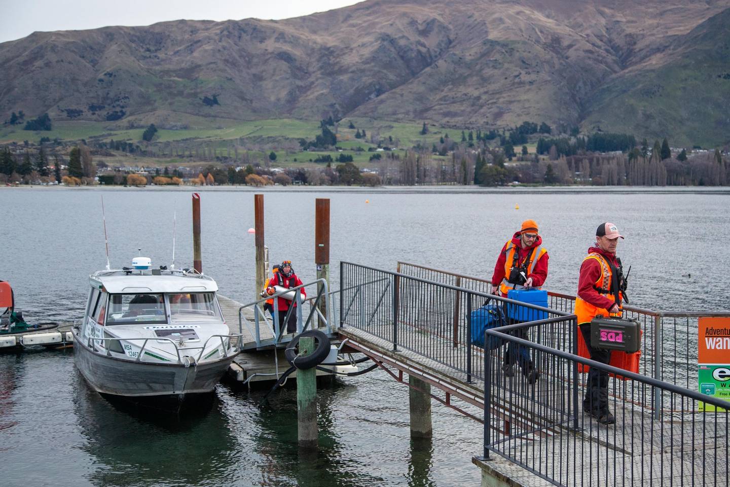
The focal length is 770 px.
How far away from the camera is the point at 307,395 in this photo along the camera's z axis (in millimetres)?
14820

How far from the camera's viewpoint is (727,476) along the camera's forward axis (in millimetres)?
6410

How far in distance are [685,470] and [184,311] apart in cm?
1265

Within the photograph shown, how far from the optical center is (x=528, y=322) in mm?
8453

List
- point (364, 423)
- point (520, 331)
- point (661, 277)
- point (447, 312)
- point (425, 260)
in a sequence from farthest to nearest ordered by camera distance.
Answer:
point (425, 260) > point (661, 277) > point (364, 423) > point (447, 312) > point (520, 331)

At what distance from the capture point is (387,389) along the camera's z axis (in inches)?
795

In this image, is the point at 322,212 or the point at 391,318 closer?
the point at 391,318

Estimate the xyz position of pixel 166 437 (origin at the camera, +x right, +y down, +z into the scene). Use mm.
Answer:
(-4211, 4104, 16234)

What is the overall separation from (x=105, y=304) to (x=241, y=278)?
85.8ft

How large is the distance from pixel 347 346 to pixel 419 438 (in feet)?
7.92

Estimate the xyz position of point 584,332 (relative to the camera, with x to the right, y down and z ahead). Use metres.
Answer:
(2.63, 1.07, 9.20)

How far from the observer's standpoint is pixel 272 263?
51.6 m

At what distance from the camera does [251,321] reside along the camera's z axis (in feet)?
76.3

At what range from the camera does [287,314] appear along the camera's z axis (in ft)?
52.2

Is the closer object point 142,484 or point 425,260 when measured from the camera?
point 142,484

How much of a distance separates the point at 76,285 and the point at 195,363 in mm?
27078

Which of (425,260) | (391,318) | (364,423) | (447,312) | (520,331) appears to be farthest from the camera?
(425,260)

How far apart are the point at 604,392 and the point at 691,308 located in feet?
90.5

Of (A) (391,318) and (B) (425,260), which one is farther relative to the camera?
(B) (425,260)

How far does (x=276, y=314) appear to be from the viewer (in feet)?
53.6

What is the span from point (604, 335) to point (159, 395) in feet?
36.2

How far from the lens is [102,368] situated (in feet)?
56.8

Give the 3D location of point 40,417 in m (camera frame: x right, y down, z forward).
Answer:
(-7.53, 4.04, 17.78)
